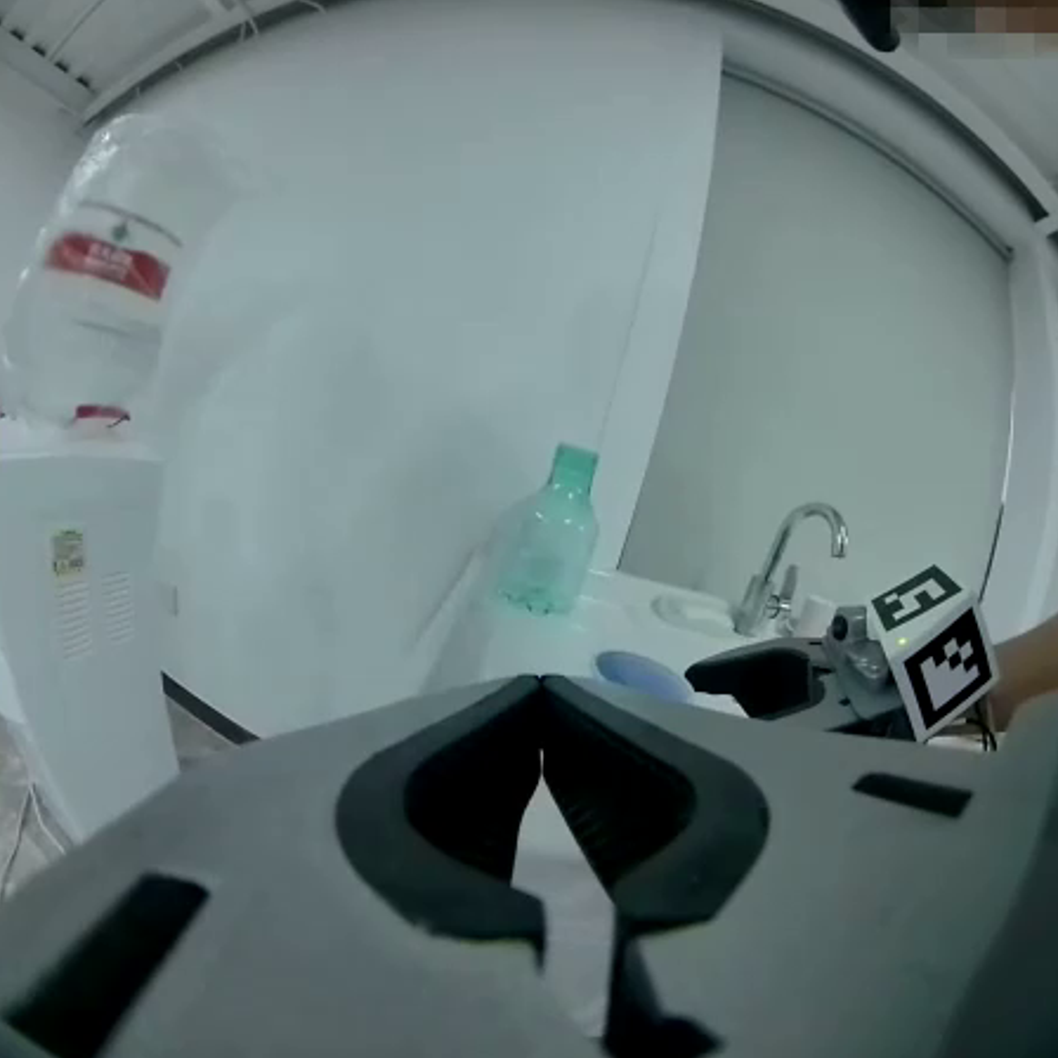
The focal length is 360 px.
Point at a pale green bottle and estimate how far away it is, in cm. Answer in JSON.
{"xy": [544, 558], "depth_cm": 48.1}
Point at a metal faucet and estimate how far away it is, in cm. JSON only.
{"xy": [759, 603], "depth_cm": 57.4}
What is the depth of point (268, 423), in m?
0.667
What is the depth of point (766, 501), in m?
0.743
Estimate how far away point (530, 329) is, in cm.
62.4
